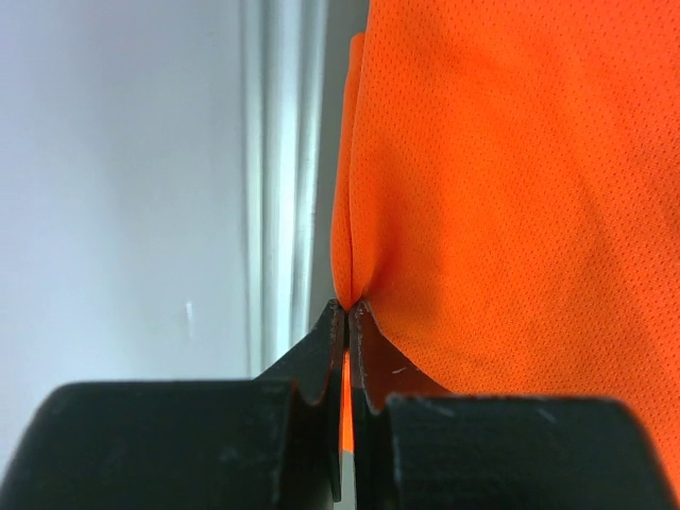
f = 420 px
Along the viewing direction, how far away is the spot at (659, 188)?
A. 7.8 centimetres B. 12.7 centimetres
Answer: B. 12.7 centimetres
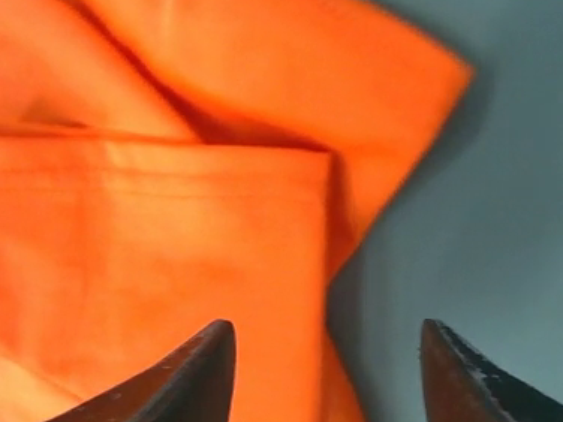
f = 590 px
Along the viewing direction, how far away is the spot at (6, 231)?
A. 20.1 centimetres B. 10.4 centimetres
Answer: A. 20.1 centimetres
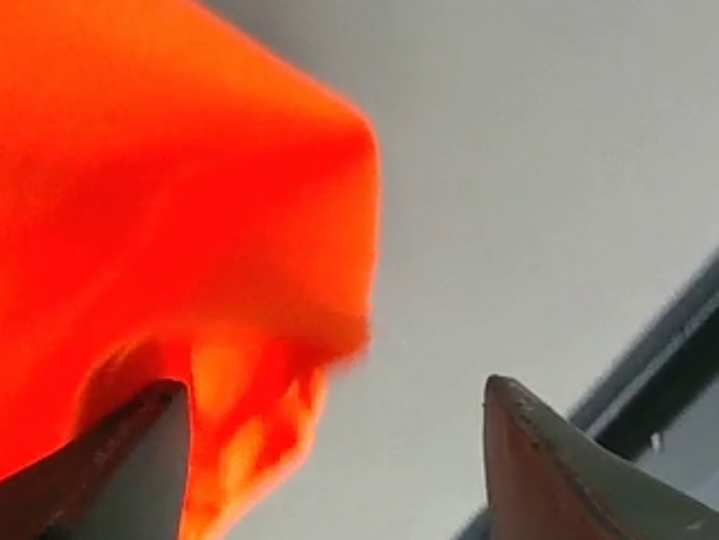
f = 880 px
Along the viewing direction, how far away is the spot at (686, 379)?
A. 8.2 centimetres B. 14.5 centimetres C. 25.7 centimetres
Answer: C. 25.7 centimetres
